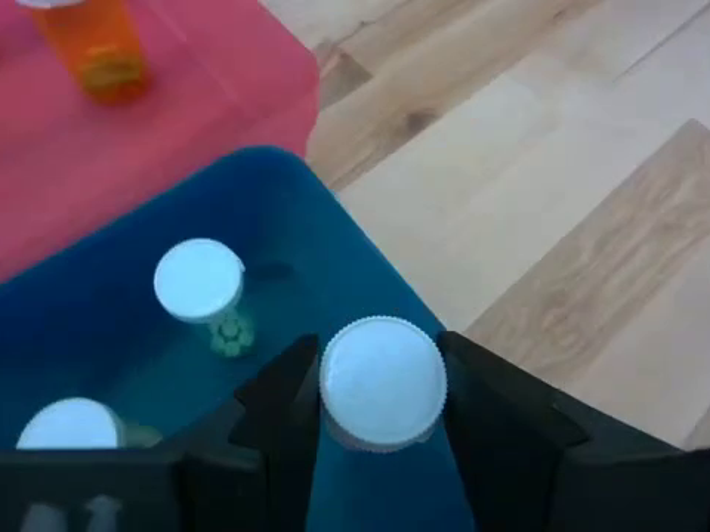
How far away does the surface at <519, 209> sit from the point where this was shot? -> It's roughly 239 millimeters from the lens.
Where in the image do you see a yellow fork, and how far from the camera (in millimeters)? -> This photo doesn't show any yellow fork.
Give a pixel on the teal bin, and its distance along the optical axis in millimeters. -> <62, 333>, 168 millimeters
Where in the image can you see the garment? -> I can't see the garment here.
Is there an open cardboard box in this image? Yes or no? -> no
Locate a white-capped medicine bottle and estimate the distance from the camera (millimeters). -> <383, 380>, 91 millimeters
